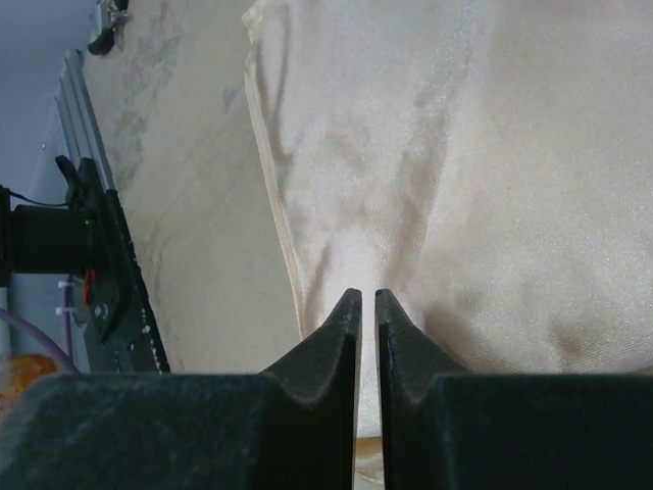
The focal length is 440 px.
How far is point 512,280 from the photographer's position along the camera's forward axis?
0.141 m

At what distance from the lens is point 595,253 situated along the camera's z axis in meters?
0.123

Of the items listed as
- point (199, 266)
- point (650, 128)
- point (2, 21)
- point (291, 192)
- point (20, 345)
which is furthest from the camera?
point (20, 345)

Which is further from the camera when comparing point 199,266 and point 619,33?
point 199,266

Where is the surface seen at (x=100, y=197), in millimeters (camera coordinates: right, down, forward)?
(-222, -47, 462)

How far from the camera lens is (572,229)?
5.04 inches

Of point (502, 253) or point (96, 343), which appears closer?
point (502, 253)

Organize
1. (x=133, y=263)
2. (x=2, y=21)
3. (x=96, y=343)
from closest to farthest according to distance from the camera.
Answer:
1. (x=133, y=263)
2. (x=96, y=343)
3. (x=2, y=21)

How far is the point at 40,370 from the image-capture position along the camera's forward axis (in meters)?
0.530

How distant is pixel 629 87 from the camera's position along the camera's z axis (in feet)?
0.392

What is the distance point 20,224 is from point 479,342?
41.0 centimetres

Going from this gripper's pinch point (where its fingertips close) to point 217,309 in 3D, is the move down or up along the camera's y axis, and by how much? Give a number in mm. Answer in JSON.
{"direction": "down", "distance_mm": 24}

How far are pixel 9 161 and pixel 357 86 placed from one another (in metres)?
0.658

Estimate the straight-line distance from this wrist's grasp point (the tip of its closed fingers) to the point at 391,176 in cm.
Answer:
6.1

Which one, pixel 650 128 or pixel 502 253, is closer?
pixel 650 128

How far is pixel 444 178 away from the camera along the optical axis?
0.165 metres

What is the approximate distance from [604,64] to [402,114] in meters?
0.078

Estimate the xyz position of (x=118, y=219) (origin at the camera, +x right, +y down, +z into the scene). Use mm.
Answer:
(-193, -23, 435)

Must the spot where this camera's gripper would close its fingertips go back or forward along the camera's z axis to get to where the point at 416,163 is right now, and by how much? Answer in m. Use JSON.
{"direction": "forward", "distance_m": 0.027}

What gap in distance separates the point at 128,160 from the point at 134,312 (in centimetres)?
14.4

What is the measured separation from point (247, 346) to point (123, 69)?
13.18 inches

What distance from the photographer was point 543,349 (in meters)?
0.132

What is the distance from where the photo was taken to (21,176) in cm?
69.6

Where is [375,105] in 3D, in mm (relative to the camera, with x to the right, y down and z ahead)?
(22, -61, 195)

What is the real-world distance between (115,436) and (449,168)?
0.150 meters

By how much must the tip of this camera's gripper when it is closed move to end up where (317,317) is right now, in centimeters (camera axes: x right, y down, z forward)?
(-1.8, 1.7, 6.5)

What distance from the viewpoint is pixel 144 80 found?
41.1 cm
